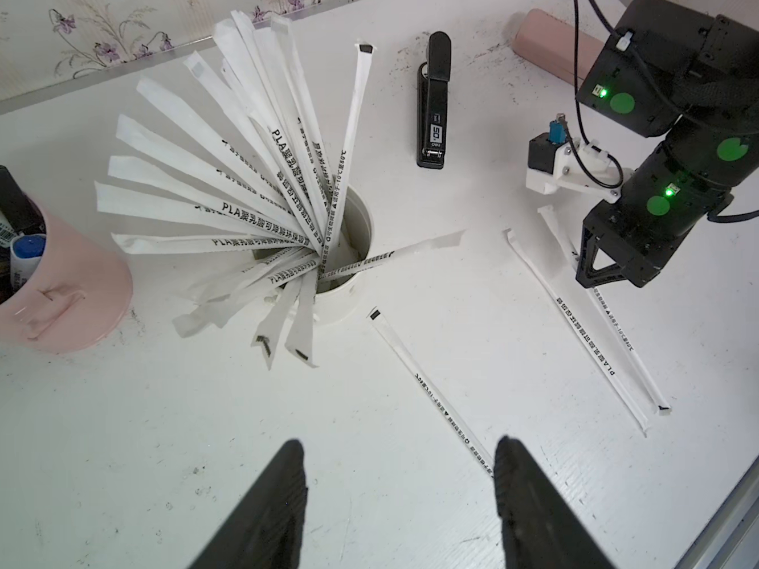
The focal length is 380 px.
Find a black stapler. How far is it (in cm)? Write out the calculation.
Pixel: (435, 100)
Endpoints: (428, 168), (436, 31)
Apparent span = sqrt((436 - 428)^2 + (168 - 31)^2) = 137 px
Real span: about 15.5 cm
Distance from the camera = focal length * real span / apparent span = 380 * 15.5 / 137 = 43.0 cm
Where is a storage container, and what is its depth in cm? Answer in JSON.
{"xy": [365, 236], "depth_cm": 31.5}
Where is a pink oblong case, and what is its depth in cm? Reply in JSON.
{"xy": [550, 42], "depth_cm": 53.7}
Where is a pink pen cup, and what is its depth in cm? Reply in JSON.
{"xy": [65, 283], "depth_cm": 27.0}
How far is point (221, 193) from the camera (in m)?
0.261
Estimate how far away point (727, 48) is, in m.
0.227
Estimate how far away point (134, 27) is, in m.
0.444
